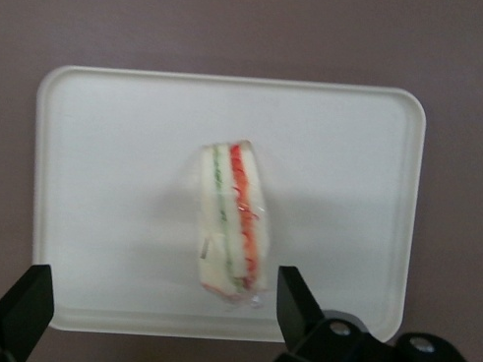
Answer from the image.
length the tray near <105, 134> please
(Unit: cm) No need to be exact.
39
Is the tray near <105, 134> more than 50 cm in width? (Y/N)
N
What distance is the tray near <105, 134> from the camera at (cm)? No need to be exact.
38
